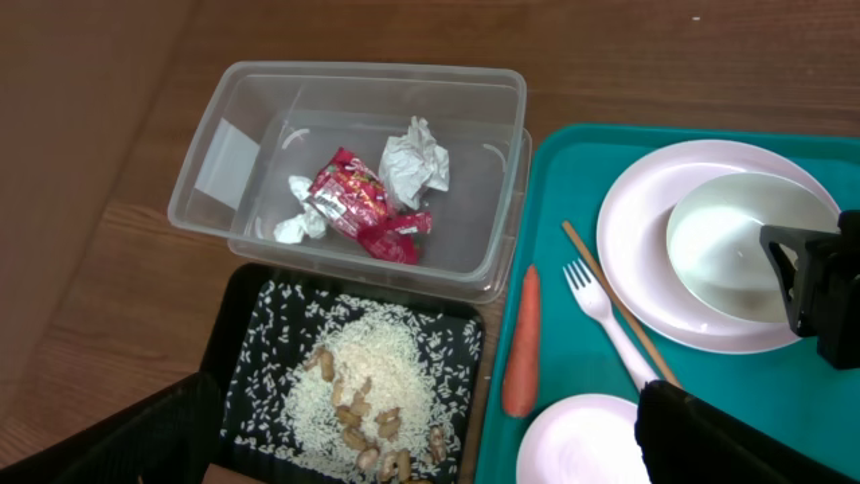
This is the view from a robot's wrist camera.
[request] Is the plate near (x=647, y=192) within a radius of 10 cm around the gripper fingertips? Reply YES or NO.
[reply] NO.
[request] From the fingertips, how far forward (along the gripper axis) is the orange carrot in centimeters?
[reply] 21.7 cm.
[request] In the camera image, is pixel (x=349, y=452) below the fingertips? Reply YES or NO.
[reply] YES.
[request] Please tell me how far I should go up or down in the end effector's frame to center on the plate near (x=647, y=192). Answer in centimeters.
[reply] 6.1 cm down.
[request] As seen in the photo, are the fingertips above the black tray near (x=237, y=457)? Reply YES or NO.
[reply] YES.
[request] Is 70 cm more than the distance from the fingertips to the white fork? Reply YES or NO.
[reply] YES.
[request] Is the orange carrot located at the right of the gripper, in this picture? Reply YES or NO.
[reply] YES.
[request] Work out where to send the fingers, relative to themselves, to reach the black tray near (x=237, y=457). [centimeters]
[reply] 19.1 cm left / 30.5 cm down / 21.8 cm forward.
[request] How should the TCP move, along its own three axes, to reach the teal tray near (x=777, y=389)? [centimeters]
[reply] 26.8 cm right / 17.6 cm down / 18.1 cm forward.
